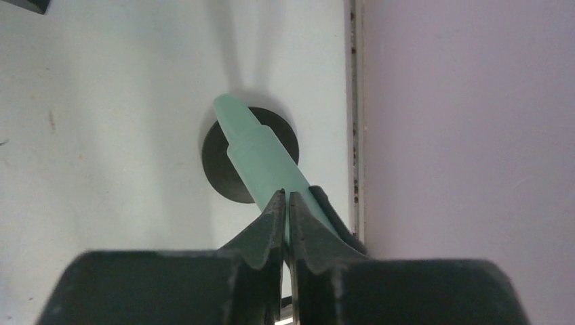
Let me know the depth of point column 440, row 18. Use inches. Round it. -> Roughly 11in.
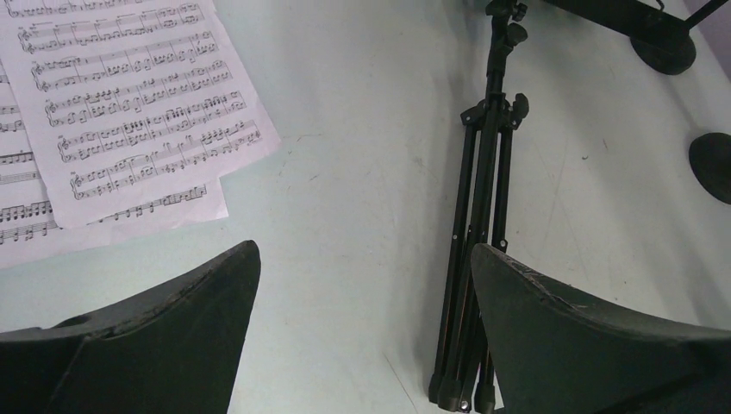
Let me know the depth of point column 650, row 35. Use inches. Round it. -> Roughly 17in.
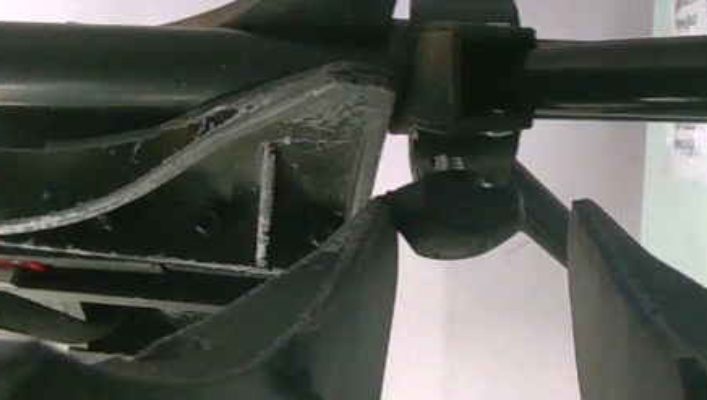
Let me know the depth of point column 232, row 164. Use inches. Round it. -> Roughly 7in.
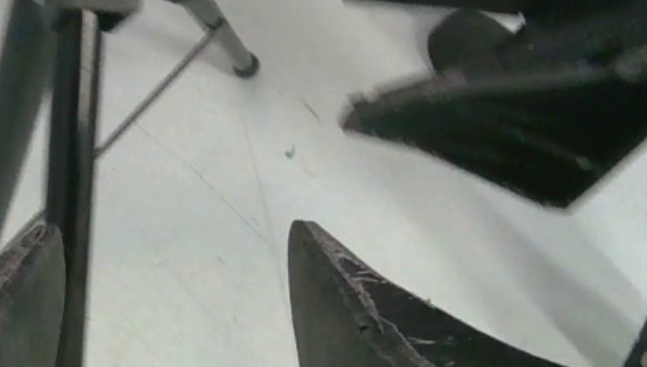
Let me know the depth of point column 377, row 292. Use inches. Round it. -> Roughly 4in.
